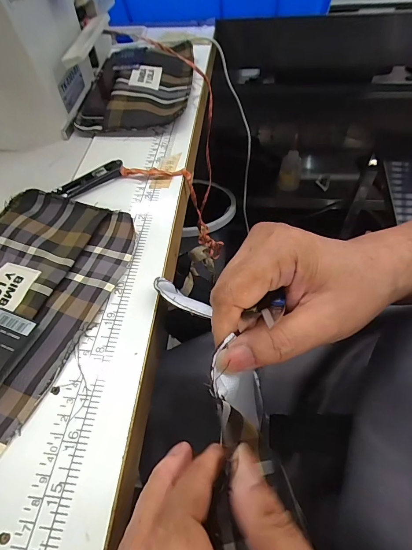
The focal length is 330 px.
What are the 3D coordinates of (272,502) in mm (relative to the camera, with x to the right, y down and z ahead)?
(28, 94, 136)

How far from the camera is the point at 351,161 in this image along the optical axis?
3.698 ft

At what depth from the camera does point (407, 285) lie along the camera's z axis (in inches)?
7.77

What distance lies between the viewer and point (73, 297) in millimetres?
236

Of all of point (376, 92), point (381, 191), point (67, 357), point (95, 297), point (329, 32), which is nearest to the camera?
point (67, 357)

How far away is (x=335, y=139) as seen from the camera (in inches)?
45.18

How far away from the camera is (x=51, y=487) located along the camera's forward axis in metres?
0.170

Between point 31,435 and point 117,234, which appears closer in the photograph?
point 31,435

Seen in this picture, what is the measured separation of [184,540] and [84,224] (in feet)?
0.756

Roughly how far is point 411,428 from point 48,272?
0.248 m

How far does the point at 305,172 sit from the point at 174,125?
83.6 cm

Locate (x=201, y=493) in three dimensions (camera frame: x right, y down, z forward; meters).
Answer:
(-0.002, 0.088, 0.132)

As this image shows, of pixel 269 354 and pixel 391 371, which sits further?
pixel 391 371

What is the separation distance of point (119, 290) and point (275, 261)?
0.403ft

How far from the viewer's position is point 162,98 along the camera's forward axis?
38.0cm

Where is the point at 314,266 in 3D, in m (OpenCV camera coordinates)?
(0.056, -0.004, 0.168)

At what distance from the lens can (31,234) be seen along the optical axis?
10.51 inches

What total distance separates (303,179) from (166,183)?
2.788ft

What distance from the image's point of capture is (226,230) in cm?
85.4

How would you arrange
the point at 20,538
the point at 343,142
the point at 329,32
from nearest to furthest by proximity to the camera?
1. the point at 20,538
2. the point at 329,32
3. the point at 343,142

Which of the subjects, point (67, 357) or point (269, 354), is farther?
point (67, 357)

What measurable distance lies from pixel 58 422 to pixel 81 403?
0.015 m

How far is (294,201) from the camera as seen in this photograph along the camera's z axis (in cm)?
101.0
